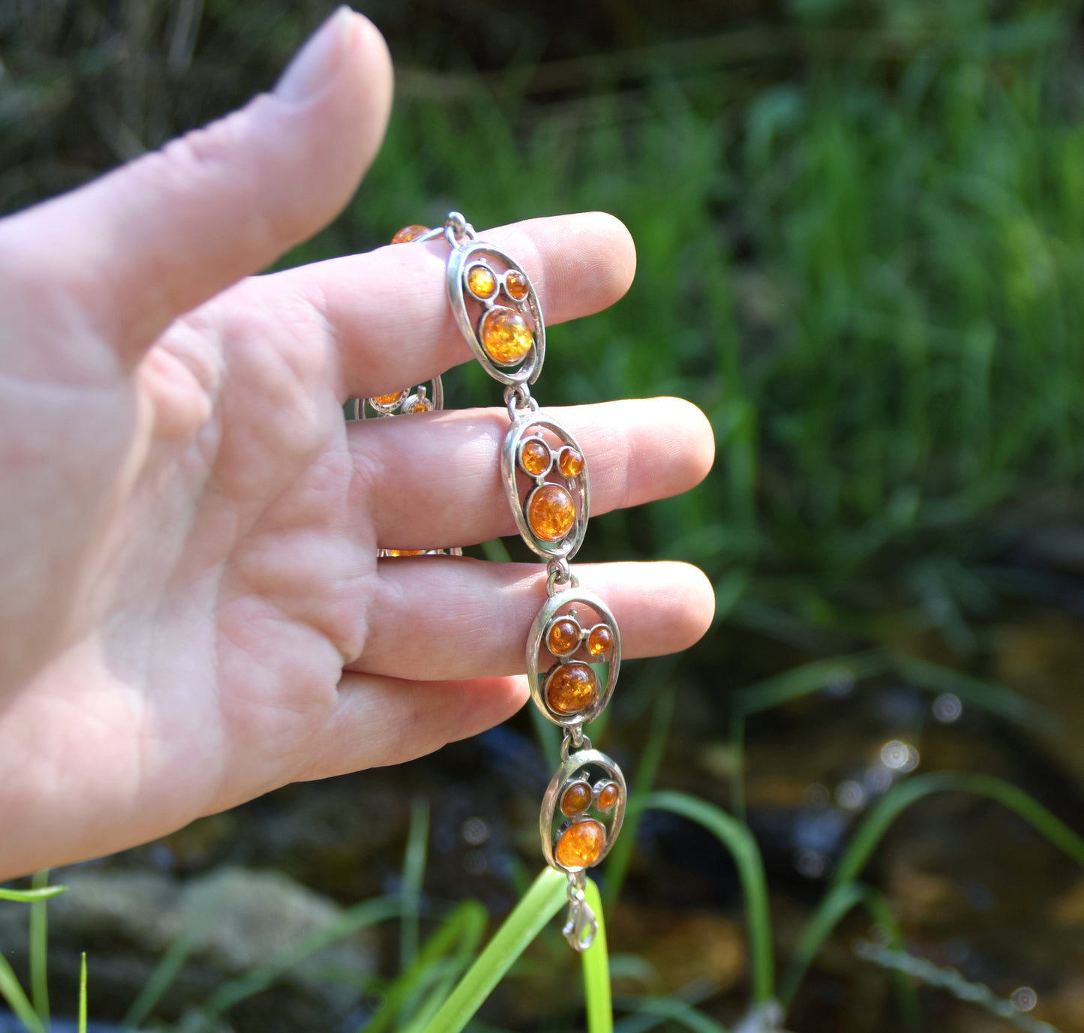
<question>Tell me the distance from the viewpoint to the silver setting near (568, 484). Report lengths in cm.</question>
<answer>25.1 cm</answer>
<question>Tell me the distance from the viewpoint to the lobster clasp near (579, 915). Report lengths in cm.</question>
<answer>24.1 cm</answer>
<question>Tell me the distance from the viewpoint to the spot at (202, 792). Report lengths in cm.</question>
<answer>23.2 cm</answer>
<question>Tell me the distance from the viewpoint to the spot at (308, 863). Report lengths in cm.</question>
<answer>36.0 cm</answer>
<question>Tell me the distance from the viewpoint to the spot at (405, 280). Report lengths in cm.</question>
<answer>23.9 cm</answer>
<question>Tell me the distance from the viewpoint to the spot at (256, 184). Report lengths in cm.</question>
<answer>19.5 cm</answer>
